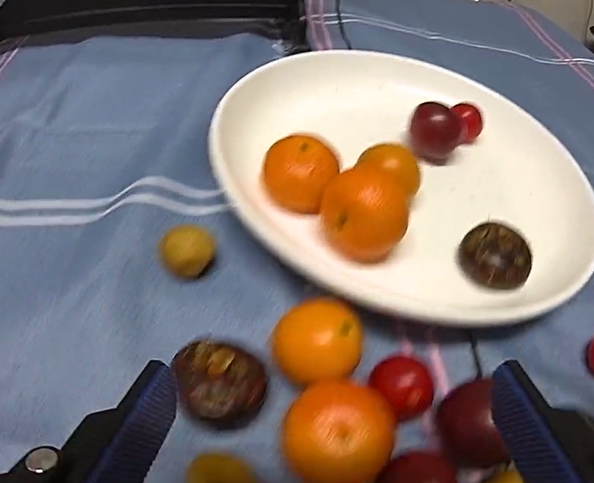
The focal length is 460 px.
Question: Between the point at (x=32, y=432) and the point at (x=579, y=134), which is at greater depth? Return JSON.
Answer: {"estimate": "point at (x=579, y=134)"}

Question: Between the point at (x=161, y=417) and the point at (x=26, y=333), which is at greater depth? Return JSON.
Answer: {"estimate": "point at (x=26, y=333)"}

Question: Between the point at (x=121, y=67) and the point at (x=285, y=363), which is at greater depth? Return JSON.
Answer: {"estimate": "point at (x=121, y=67)"}

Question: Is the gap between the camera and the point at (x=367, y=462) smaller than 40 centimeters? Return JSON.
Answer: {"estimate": true}

